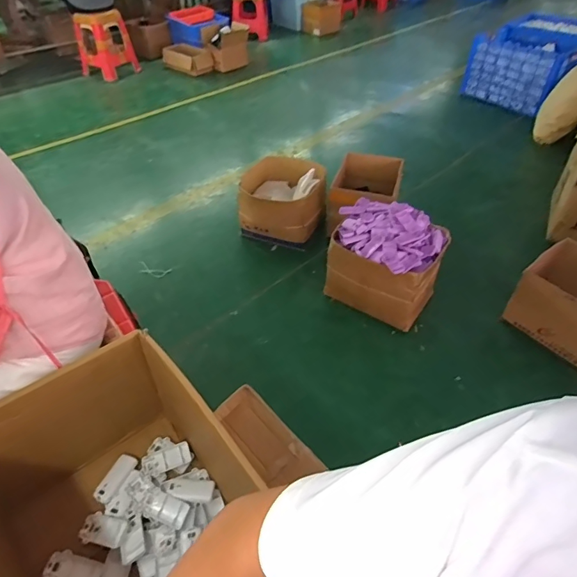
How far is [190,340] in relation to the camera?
4.550 ft

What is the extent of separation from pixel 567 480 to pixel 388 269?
3.696 ft

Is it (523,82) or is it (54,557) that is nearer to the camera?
(54,557)

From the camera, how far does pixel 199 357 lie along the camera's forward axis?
51.96 inches

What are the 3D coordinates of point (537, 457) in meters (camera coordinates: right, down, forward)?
(0.113, 0.077, 0.190)

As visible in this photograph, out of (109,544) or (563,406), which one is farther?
(109,544)

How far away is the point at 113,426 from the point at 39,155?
1.875 meters

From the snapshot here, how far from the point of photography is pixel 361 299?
1428 mm

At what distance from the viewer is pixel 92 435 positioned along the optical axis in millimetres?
846

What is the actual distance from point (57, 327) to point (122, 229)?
46.85 inches

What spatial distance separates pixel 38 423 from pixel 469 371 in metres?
1.187

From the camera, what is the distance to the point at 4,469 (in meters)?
0.731

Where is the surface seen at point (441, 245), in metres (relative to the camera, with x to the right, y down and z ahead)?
(0.494, -0.138, 1.346)

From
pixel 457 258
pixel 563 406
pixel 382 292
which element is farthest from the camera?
pixel 457 258

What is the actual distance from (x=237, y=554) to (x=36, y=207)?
1.909 ft

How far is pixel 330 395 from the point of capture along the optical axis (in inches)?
47.72

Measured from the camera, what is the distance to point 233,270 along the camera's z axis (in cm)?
167.0

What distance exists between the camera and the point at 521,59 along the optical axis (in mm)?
2212

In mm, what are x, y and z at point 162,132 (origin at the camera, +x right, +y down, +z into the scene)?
(-781, -968, 2583)

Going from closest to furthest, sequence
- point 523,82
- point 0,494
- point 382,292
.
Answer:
point 0,494 < point 382,292 < point 523,82

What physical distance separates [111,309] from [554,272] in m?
1.246

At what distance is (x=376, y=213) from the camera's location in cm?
136.7

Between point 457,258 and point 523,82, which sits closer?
point 457,258
